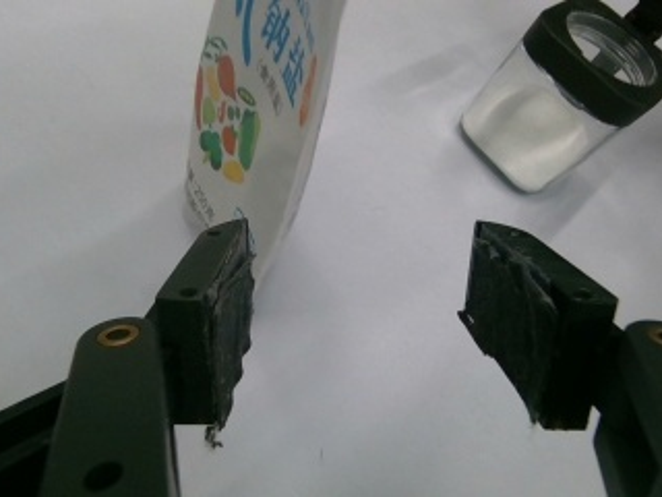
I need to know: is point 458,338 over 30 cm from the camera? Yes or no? No.
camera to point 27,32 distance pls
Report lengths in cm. Approximately 23 cm.
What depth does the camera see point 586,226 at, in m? The depth is 0.29 m.
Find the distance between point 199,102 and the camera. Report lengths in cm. Around 17 cm.
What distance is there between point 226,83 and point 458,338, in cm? Estimated: 16 cm.
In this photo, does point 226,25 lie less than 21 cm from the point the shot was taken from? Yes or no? Yes.
